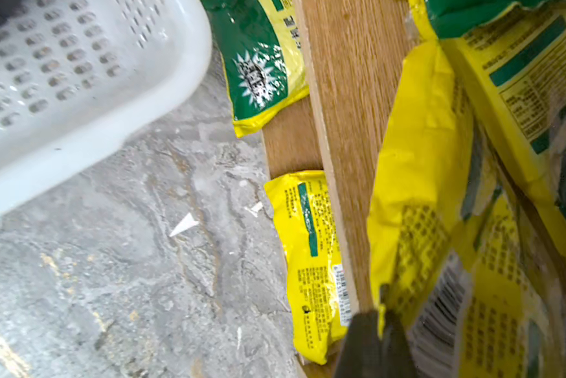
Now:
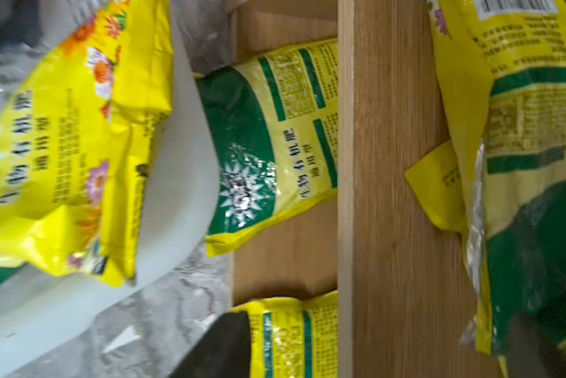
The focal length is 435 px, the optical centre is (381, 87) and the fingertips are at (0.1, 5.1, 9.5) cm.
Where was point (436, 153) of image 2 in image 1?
out of view
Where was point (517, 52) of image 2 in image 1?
out of view
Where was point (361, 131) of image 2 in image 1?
out of view
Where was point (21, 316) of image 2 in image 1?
[64, 137]
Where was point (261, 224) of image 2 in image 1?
[280, 104]
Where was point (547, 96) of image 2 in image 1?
out of view
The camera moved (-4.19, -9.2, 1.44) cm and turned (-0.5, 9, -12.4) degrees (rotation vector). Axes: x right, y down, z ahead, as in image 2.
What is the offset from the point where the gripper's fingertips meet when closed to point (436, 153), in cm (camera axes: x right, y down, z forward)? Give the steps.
In image 1: out of view, so can't triangulate
Depth by eye ≈ 17.7 cm
Right of the camera ≈ 2.2 cm
Down from the camera ≈ 2.5 cm
Offset = (right, down, depth) - fingertips = (2.2, 2.5, 17.7) - (0.1, 5.1, 9.5) = (2.1, -2.6, 8.2) cm
Between the fingers? no
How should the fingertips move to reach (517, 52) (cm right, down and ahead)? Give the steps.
In image 1: out of view, so can't triangulate
Depth by eye ≈ 15.4 cm
Right of the camera = (x - centre x) × depth / focal length = (517 - 381) × 15.4 / 435 = 4.8 cm
Down from the camera = (y - centre y) × depth / focal length = (52 - 87) × 15.4 / 435 = -1.2 cm
Offset = (right, down, depth) - fingertips = (4.8, -1.2, 15.4) - (0.1, 5.1, 9.5) = (4.7, -6.3, 5.9) cm
Between the fingers? no
